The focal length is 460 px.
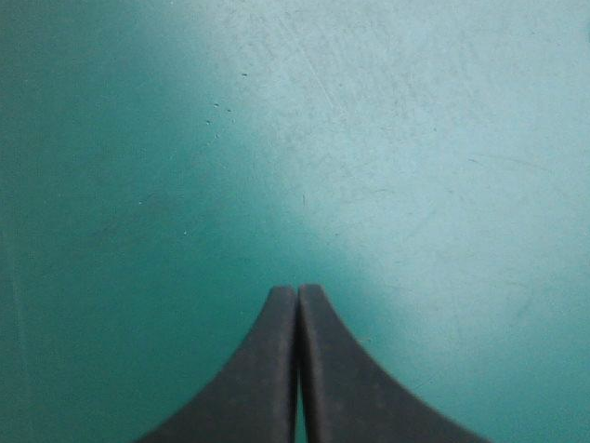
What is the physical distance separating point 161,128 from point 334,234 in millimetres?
138

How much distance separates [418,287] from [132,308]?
0.184 metres

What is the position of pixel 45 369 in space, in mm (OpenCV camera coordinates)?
(-162, 95, 306)

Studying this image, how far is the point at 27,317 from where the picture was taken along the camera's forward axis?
31.0cm

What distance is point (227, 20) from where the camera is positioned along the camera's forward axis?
0.316 m

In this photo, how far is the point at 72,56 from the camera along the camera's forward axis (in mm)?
322

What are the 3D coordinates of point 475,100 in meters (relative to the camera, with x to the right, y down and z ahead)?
(0.116, -0.078, 0.296)

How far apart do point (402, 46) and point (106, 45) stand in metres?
0.206

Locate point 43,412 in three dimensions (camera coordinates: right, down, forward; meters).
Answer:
(-0.162, 0.122, 0.303)

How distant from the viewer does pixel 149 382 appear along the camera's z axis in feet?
0.981

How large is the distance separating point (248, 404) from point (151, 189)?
0.261 metres

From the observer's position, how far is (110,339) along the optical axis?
30.4cm

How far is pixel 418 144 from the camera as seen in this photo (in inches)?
11.72

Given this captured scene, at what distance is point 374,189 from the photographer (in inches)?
11.73

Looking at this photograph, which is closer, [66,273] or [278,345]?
[278,345]

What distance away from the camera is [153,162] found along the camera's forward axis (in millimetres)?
311

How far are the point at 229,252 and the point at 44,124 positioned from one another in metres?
0.160

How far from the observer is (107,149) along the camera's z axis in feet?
1.033

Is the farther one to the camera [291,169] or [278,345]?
[291,169]

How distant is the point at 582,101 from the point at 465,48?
7.9 cm

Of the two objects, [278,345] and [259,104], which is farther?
[259,104]
